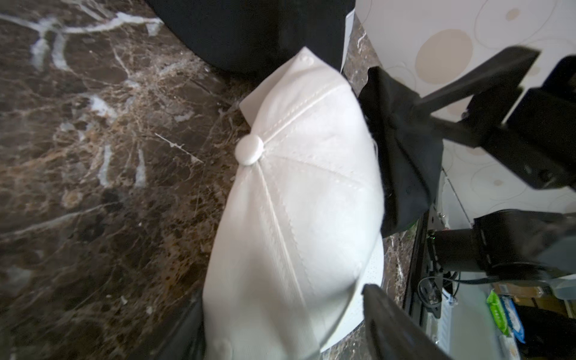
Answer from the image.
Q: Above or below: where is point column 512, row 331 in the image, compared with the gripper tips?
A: below
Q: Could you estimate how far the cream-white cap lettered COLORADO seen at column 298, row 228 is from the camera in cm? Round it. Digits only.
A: 8
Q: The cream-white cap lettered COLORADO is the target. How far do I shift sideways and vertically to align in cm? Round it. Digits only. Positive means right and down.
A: [1, -3]
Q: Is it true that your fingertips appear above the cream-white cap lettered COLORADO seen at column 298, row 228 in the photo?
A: no
